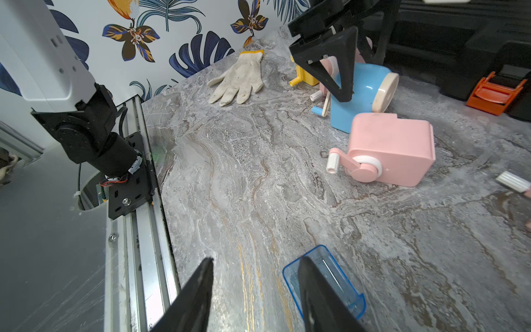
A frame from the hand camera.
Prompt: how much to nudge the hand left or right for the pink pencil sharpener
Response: That's 0.14 metres right.

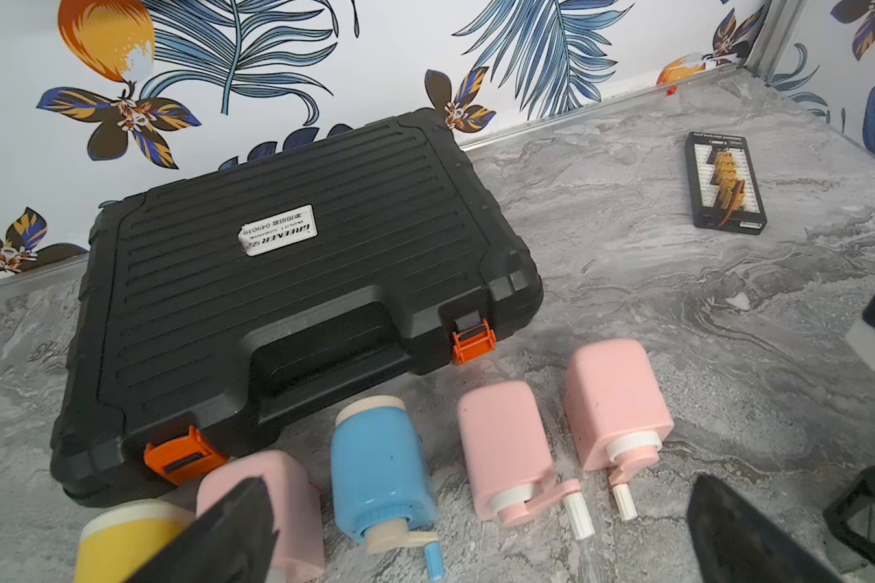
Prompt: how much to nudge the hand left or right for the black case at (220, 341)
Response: That's 0.20 metres left.

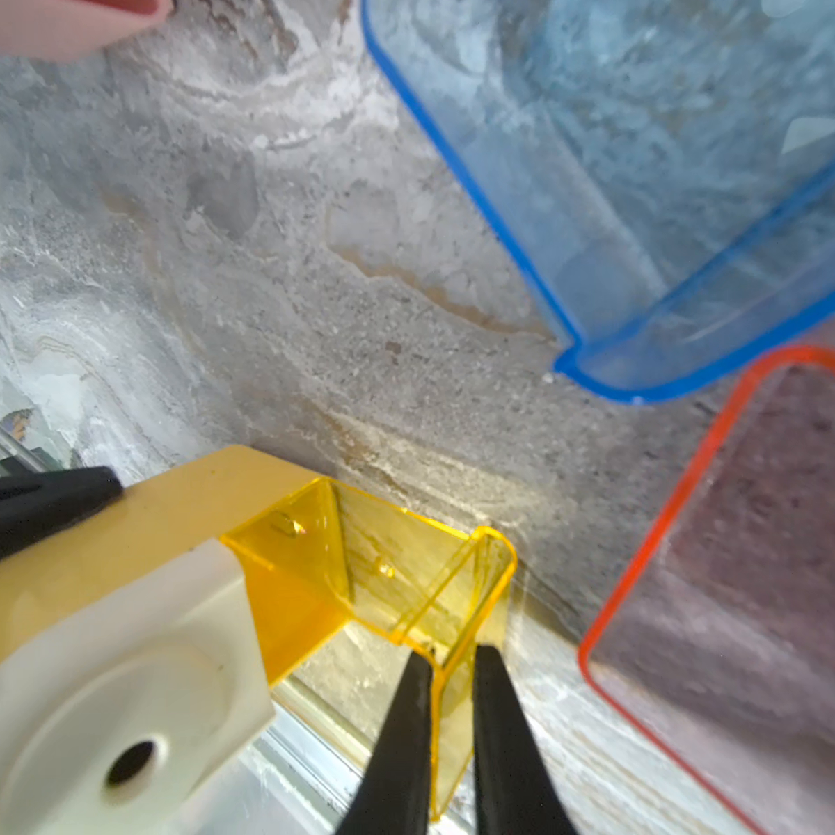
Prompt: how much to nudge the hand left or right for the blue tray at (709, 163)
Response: That's 0.03 metres right.

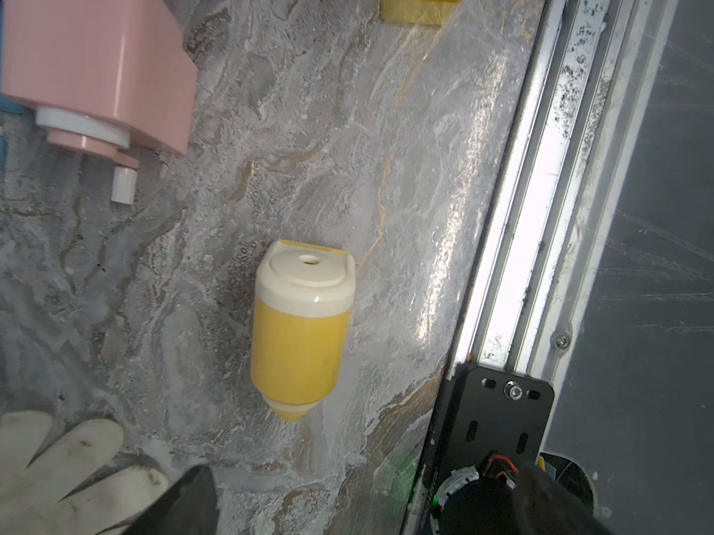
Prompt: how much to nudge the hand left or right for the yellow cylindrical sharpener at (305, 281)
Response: That's 0.03 metres left.

